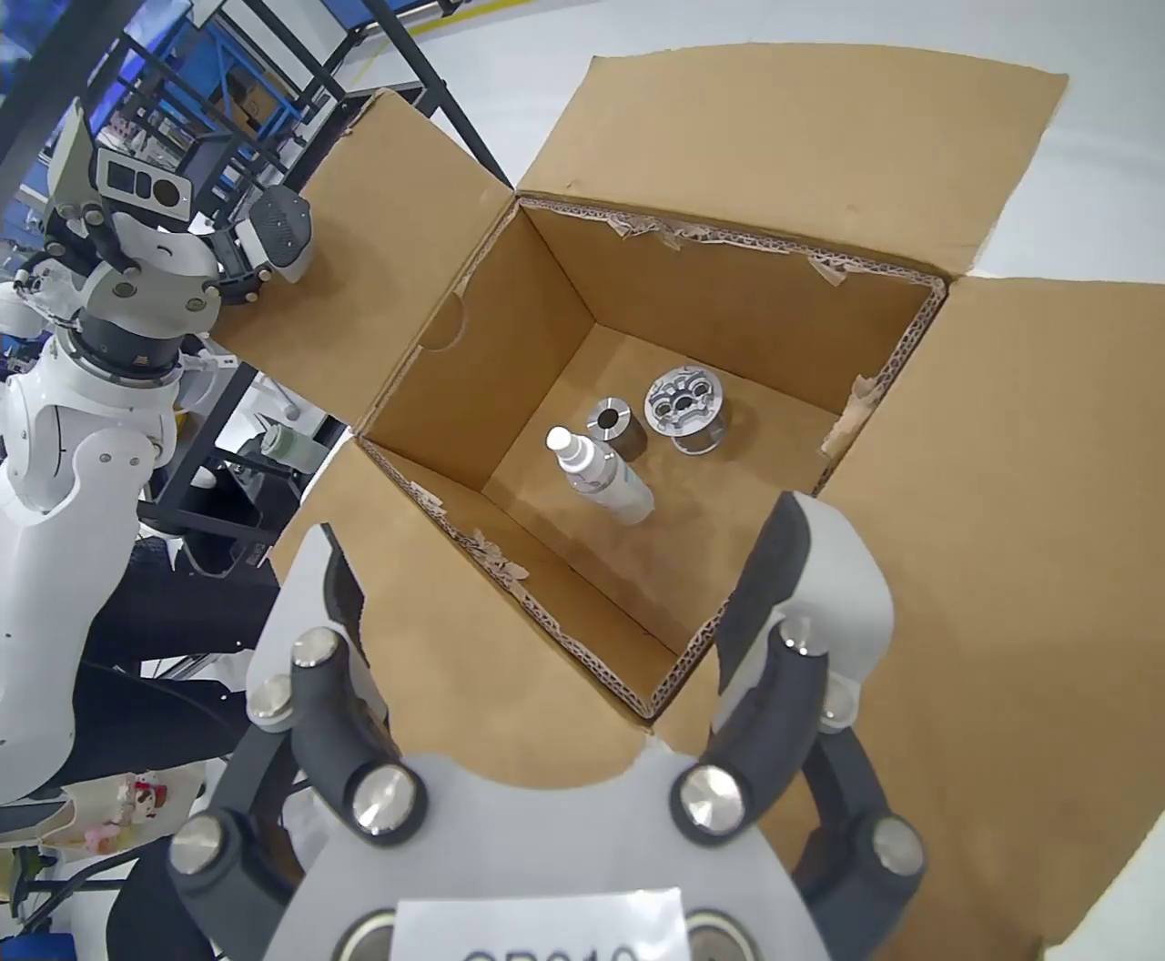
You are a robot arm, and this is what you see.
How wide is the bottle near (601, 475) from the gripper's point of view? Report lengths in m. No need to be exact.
0.04 m.
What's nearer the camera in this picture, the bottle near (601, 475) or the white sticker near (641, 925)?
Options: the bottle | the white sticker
the white sticker
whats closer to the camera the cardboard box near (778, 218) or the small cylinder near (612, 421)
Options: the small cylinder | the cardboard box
the cardboard box
